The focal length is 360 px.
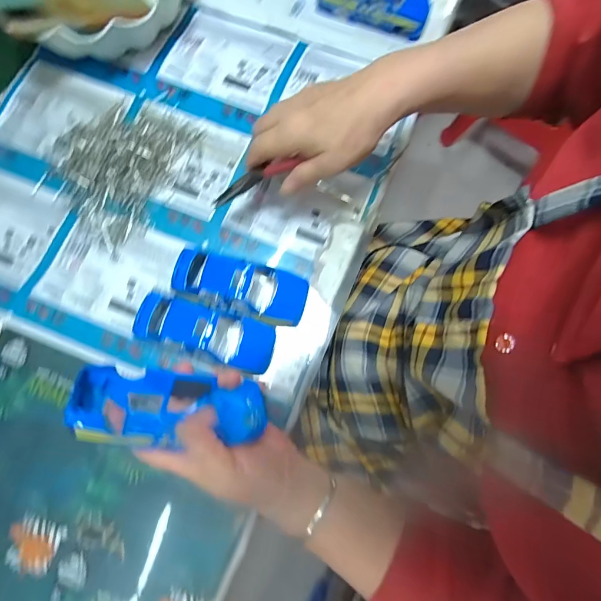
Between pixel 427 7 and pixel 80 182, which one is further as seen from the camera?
pixel 427 7

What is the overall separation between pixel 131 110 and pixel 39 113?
0.350 ft

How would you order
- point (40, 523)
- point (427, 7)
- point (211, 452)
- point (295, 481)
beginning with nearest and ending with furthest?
point (211, 452) → point (295, 481) → point (40, 523) → point (427, 7)

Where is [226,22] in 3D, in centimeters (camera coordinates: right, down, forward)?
(-8.9, -33.3, 42.9)

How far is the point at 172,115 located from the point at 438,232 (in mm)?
359

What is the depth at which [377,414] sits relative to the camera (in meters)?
0.399

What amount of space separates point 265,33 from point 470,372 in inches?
17.11

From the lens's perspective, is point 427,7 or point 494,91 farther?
point 427,7

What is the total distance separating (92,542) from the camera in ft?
0.987

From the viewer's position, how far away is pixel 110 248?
361 millimetres

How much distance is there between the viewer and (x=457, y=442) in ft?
0.828

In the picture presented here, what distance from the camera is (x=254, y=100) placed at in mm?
401

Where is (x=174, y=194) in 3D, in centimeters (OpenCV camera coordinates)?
(-13.3, -11.2, 37.3)

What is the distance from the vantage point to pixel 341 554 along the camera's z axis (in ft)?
0.886

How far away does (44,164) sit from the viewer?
38.4 centimetres

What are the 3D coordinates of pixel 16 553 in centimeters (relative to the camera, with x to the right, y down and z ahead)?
(-24.4, 21.7, 29.6)

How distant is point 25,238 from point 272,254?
259 millimetres

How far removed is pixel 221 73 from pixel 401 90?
0.240 metres

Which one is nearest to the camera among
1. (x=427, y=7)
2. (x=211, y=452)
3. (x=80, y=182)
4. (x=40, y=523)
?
(x=211, y=452)

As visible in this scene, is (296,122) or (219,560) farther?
(219,560)

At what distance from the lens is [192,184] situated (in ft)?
1.249

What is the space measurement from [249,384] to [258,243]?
14.9cm

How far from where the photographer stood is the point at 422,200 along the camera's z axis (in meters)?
1.363
